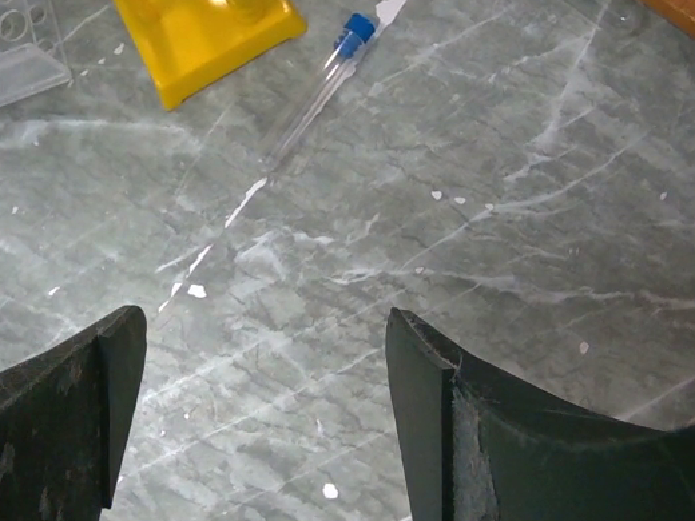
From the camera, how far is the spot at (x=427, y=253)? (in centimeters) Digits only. 27.2
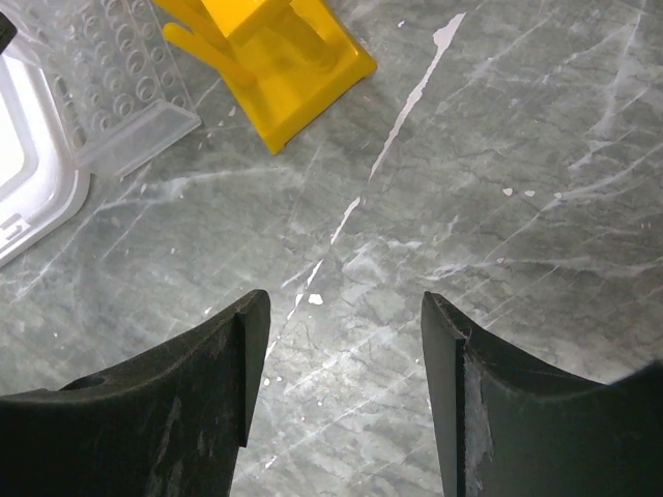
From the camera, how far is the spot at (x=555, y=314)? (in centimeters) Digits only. 21.6
